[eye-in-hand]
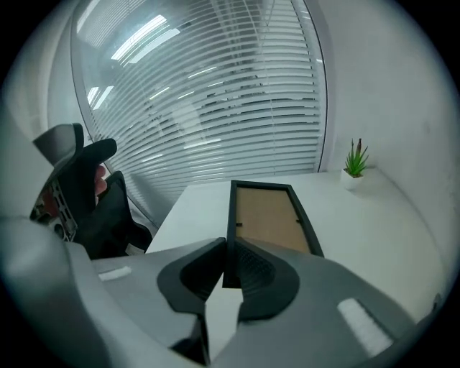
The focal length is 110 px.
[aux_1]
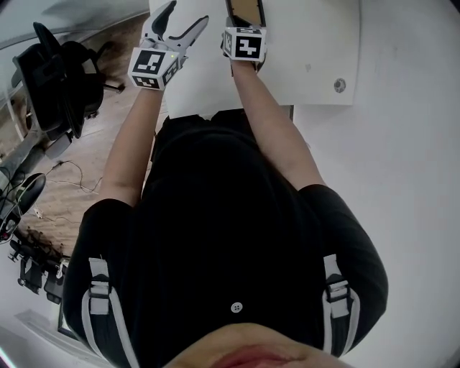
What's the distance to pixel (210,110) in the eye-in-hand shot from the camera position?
30.0 cm.
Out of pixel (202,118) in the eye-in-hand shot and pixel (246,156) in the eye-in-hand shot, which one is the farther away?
Pixel (246,156) in the eye-in-hand shot.
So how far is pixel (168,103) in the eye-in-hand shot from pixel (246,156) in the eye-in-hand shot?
32.9 cm.
